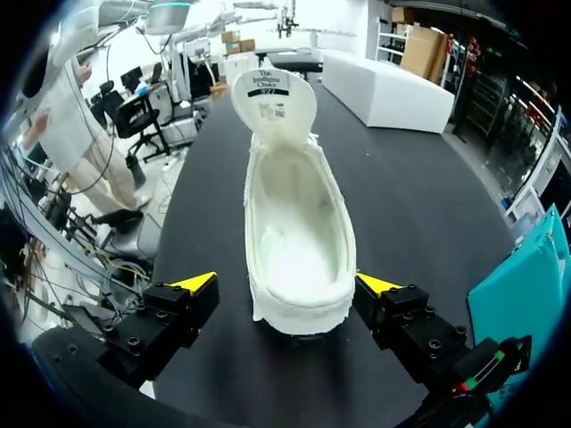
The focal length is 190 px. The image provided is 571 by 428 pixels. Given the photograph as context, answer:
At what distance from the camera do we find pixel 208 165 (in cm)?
31.1

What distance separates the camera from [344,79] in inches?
16.80

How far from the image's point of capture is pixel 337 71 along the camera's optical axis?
45.4 centimetres

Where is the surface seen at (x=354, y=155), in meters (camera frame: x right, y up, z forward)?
(0.122, 0.099, 0.317)

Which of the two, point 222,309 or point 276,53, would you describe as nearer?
point 222,309

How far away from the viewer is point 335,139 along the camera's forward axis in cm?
35.0

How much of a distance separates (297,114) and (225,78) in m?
4.597

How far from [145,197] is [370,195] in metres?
1.687

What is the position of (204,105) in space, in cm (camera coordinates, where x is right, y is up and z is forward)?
(-101.4, 129.0, 191.3)

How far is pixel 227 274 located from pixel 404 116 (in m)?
0.511

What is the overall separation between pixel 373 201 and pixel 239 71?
3.810 meters

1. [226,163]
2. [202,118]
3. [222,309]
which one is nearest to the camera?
[222,309]

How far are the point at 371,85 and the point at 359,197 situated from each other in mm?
274

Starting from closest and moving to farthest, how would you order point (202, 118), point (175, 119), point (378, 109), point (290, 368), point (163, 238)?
point (290, 368) → point (163, 238) → point (378, 109) → point (175, 119) → point (202, 118)

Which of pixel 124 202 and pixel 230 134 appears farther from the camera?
pixel 124 202

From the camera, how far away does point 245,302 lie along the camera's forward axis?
0.175 m

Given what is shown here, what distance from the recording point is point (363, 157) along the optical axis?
31.4 centimetres

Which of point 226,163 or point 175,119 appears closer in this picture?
point 226,163

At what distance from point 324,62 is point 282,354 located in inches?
31.33

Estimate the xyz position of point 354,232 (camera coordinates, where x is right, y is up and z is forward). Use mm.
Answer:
(83, -27, 222)

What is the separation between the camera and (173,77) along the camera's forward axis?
4.478ft

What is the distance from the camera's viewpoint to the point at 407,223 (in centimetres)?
22.7

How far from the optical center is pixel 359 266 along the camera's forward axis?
0.641 feet
